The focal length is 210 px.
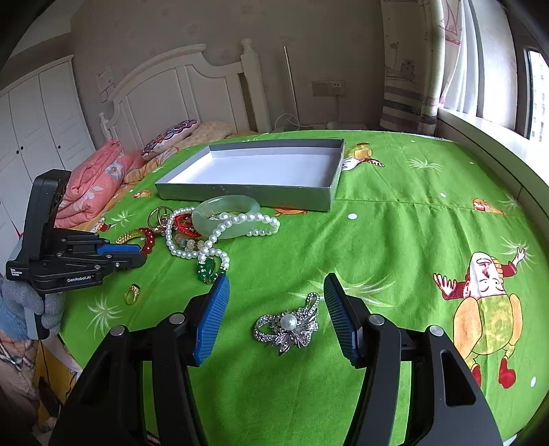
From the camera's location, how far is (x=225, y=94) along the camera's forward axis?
1016 millimetres

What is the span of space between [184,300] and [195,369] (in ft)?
0.23

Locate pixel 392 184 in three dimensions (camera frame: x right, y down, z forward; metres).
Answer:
(0.161, -0.059, 0.256)

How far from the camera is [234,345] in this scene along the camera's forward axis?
13.6 cm

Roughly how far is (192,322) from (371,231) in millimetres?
184

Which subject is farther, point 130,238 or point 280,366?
point 130,238

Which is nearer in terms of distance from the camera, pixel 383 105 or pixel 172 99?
pixel 383 105

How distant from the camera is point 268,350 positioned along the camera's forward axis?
5.13 inches

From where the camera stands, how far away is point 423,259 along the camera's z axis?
0.16 meters

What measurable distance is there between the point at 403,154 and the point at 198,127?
1.11 metres

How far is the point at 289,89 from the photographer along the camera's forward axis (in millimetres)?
966

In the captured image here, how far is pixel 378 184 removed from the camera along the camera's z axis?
10.17 inches

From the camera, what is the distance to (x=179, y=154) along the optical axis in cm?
54.7

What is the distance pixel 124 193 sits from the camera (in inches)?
35.90

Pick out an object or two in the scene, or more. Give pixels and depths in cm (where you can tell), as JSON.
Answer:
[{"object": "brooch", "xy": [287, 324], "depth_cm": 13.2}, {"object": "ring", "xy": [132, 294]}]

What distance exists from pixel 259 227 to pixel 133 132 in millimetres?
1740

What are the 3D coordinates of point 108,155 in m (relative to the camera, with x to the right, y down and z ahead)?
(-0.999, -0.424, 0.916)

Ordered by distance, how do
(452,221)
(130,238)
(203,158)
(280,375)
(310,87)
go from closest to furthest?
1. (280,375)
2. (452,221)
3. (130,238)
4. (203,158)
5. (310,87)
